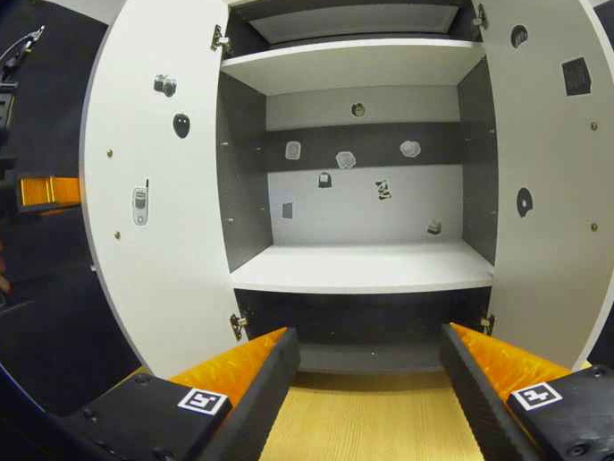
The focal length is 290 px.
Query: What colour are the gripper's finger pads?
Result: Orange
Query: how far the white shoe cabinet at (364, 268) from the point at (254, 209)
Use inches. A rough figure will do.
Result: It comes to 12 in.
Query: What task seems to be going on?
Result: The gripper seems to be opening or closing a cabinet, or reaching into it.
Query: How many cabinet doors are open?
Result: Two doors.
Query: The point at (302, 162) and the white shoe cabinet at (364, 268): which is further from the camera?
Result: My answer is the point at (302, 162).
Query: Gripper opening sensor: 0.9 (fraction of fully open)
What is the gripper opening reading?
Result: The gripper opening reads 0.9 of fully open.
